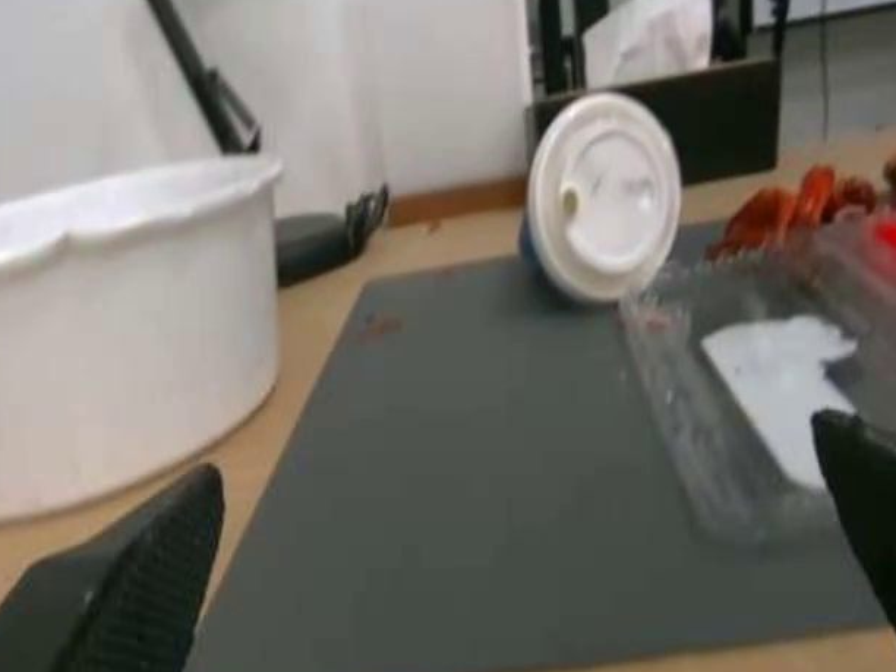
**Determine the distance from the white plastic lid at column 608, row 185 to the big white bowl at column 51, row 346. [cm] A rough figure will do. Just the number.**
29

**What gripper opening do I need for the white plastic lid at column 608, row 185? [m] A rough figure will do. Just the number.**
0.09

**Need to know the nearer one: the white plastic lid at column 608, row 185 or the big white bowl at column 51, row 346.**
big white bowl

